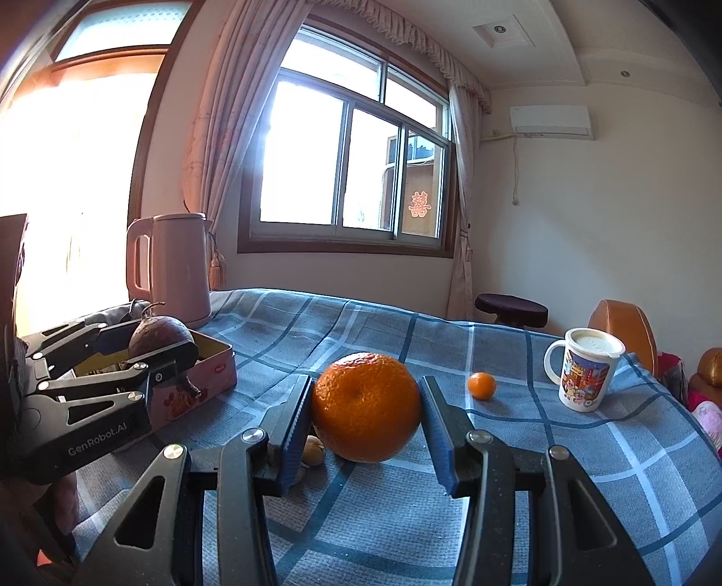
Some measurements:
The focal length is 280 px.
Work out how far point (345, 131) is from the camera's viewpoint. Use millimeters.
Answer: 1438 millimeters
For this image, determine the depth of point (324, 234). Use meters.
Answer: 1.548 meters
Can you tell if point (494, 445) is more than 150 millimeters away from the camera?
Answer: no
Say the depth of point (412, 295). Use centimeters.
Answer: 211.1 centimeters
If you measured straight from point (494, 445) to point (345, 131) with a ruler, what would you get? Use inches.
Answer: 70.3 inches
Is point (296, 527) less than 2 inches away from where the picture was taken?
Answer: no
